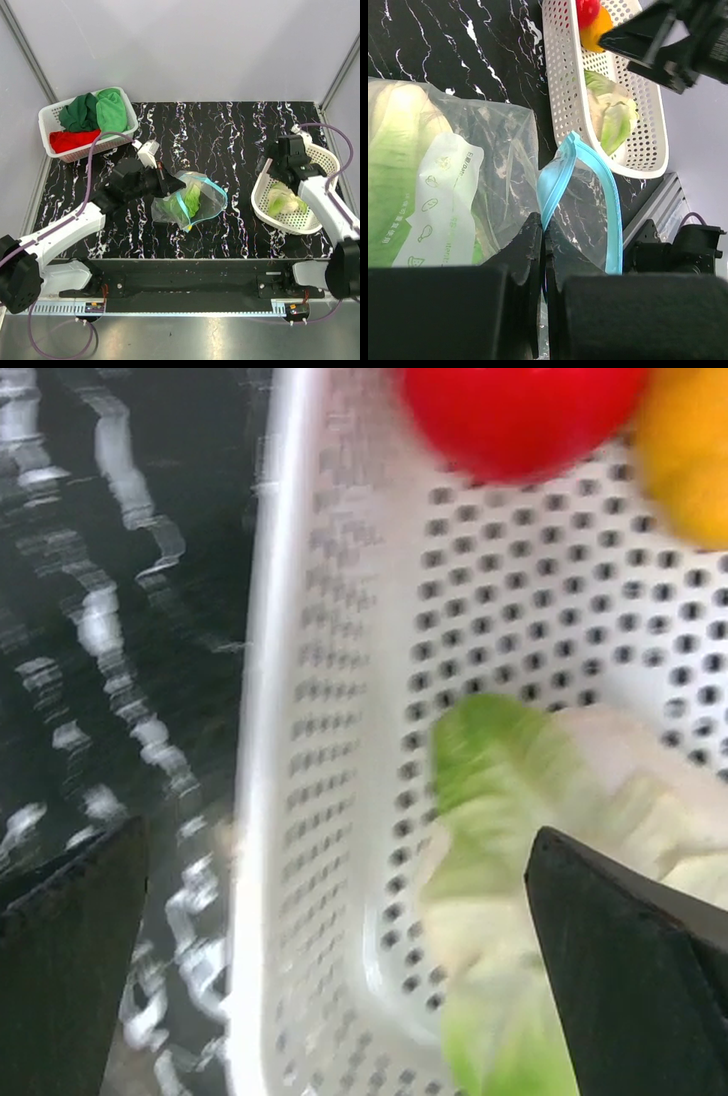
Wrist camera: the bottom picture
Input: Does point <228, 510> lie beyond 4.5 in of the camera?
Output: yep
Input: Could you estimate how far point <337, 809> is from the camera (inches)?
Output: Estimated at 9.2 in.
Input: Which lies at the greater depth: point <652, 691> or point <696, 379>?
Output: Farther: point <652, 691>
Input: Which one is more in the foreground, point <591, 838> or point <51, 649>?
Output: Point <591, 838> is the nearer one.
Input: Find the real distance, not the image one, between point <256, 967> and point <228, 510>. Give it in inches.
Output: 7.2 in or so.
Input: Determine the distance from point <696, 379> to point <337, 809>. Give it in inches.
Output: Just about 6.8 in.
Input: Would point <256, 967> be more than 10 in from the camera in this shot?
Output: nope
